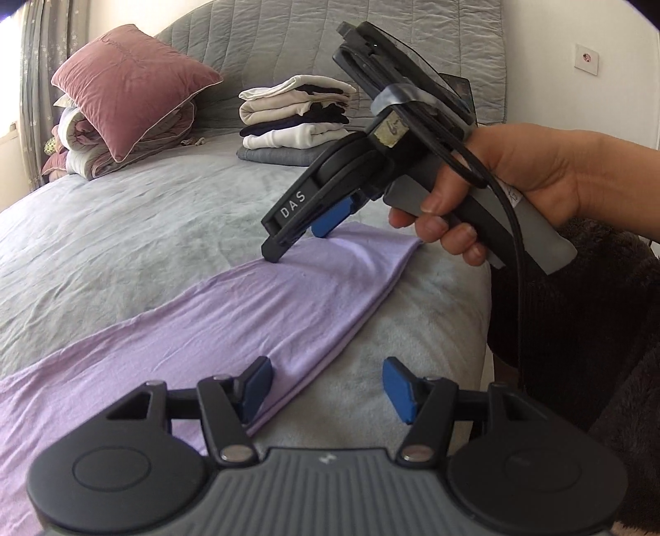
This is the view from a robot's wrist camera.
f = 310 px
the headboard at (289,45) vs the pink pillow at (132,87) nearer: the pink pillow
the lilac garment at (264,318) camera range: 19.3cm
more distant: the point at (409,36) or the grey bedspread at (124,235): the point at (409,36)
